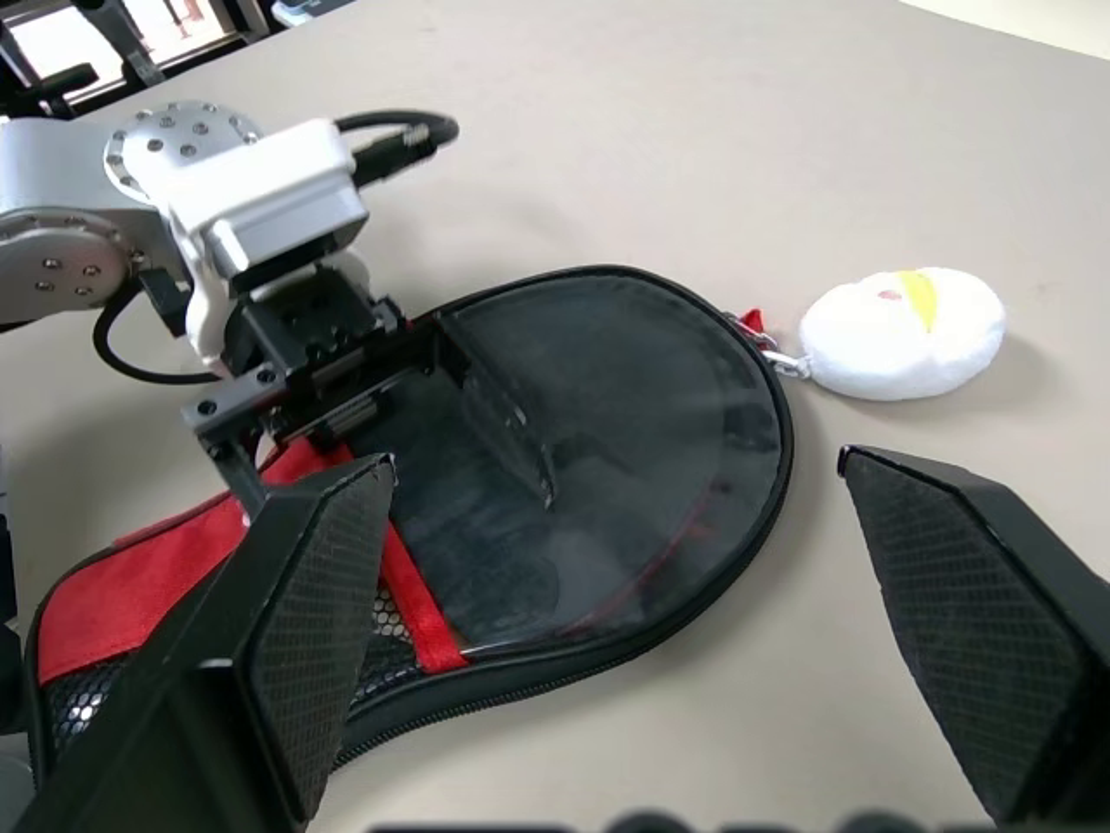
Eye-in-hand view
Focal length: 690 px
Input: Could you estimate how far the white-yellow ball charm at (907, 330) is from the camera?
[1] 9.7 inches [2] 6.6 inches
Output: [1]
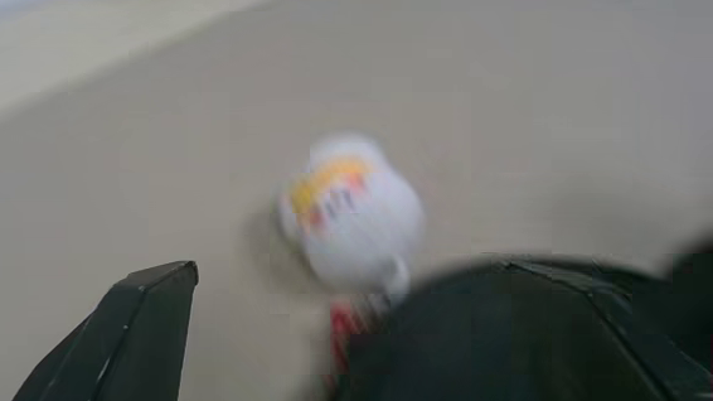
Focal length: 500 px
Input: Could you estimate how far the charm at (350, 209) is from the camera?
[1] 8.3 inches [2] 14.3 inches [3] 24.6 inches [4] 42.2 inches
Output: [1]
